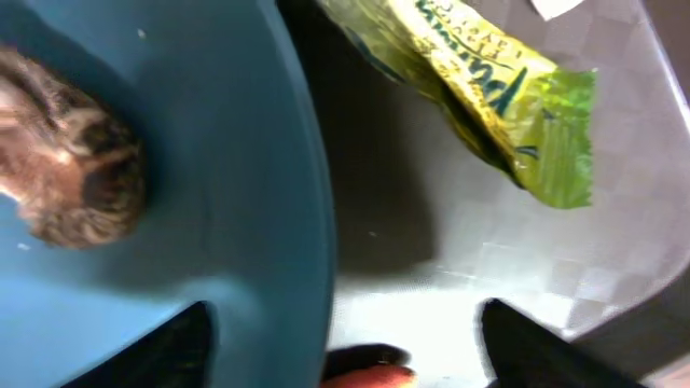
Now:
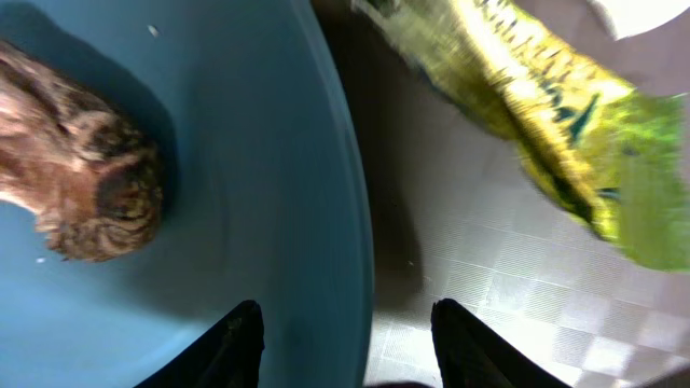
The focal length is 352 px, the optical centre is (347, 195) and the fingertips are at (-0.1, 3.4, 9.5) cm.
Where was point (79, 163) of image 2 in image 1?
[66, 156]
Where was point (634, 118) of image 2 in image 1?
[555, 89]
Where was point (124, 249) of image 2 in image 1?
[106, 238]
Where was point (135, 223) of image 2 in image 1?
[118, 214]
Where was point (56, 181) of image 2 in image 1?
[42, 172]
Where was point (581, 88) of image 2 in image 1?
[510, 65]
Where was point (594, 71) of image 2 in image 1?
[521, 50]
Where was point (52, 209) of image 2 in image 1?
[36, 198]
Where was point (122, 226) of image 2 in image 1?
[105, 217]
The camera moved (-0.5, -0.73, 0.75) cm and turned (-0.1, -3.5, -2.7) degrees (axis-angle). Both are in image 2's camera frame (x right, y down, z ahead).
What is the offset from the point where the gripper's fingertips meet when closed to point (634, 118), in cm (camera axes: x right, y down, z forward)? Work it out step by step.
Match in image 1: (555, 89)
Lens distortion: small
With the camera's turn undone = (555, 89) rotated by (0.1, 3.5, 2.7) degrees = (590, 95)
Parallax in x = 590 - 634 = -44 px
Pixels from centre = 590 - 347 = 243 px
Depth = (focal length × move right - pixels from centre × move ahead) / parallax = (352 × (-0.5) - 243 × 0.75) / (-44) = (-176 - 182.25) / (-44) = -358.25 / (-44) = 8.1 cm
Right of the camera = (x - centre x) × depth / focal length = (634 - 347) × 8.1 / 352 = 6.6 cm
Down from the camera = (y - centre y) × depth / focal length = (118 - 195) × 8.1 / 352 = -1.8 cm
Offset = (right, down, depth) - fingertips = (6.6, -1.8, 8.1) - (-0.1, 3.4, 9.5) = (6.7, -5.2, -1.4) cm
Between the fingers? no
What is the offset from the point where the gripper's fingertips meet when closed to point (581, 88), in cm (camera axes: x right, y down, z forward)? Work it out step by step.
Match in image 1: (510, 65)
Lens distortion: small
With the camera's turn undone = (510, 65) rotated by (0.1, 3.5, 2.7) degrees = (543, 69)
Parallax in x = 543 - 581 = -38 px
Pixels from centre = 543 - 347 = 196 px
Depth = (focal length × move right - pixels from centre × move ahead) / parallax = (352 × (-0.5) - 196 × 0.75) / (-38) = (-176 - 147) / (-38) = -323 / (-38) = 8.5 cm
Right of the camera = (x - centre x) × depth / focal length = (581 - 347) × 8.5 / 352 = 5.7 cm
Down from the camera = (y - centre y) × depth / focal length = (88 - 195) × 8.5 / 352 = -2.6 cm
Offset = (right, down, depth) - fingertips = (5.7, -2.6, 8.5) - (-0.1, 3.4, 9.5) = (5.8, -6.0, -1.0) cm
Between the fingers? no
